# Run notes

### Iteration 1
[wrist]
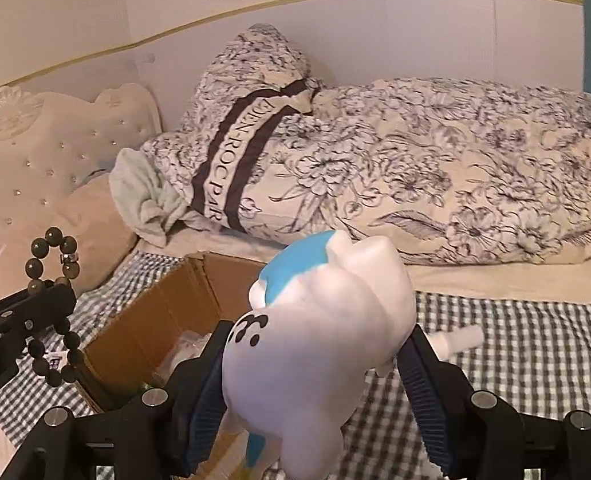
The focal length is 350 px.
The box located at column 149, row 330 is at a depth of 45.5 cm.
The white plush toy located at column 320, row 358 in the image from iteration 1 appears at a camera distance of 8.0 cm.

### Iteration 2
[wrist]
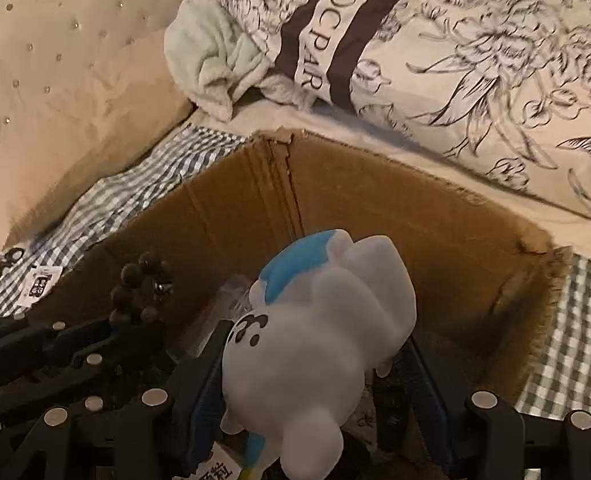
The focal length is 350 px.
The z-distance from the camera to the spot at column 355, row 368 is 8.7 cm.
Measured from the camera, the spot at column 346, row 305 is 8.8 cm away.
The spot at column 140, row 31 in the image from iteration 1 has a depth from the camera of 152.9 cm.
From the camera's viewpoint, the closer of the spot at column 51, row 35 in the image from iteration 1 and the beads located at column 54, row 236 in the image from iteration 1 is the beads located at column 54, row 236 in the image from iteration 1.
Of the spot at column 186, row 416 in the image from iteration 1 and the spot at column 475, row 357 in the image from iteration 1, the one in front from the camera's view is the spot at column 186, row 416 in the image from iteration 1.
